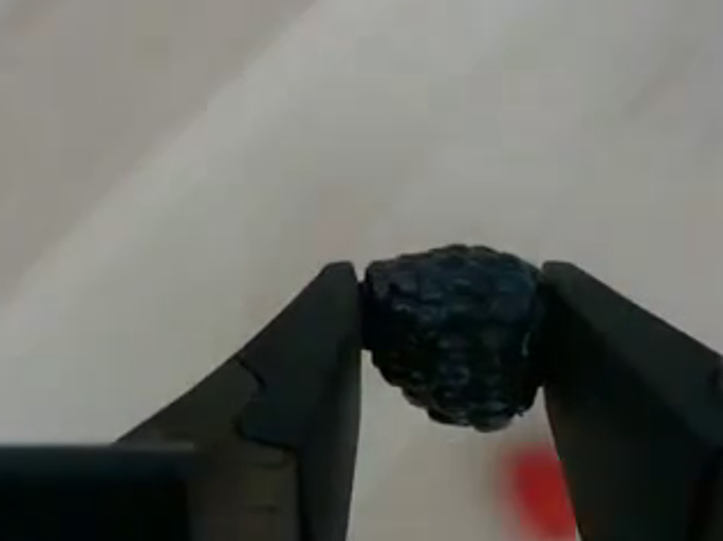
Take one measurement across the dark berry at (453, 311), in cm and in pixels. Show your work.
True span ~ 2.3 cm
Opposite edges: (453, 245), (453, 424)
Span in pixels = 424 - 245 = 179 px
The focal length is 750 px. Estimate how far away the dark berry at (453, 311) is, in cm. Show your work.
Distance from the camera = focal length * true span / span in pixels = 750 * 2.3 / 179 = 9.6 cm
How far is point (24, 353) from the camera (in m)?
0.181
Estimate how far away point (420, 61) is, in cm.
19.6
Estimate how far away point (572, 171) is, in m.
0.199
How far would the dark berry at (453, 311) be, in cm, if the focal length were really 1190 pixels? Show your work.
Distance from the camera = focal length * true span / span in pixels = 1190 * 2.3 / 179 = 15.3 cm
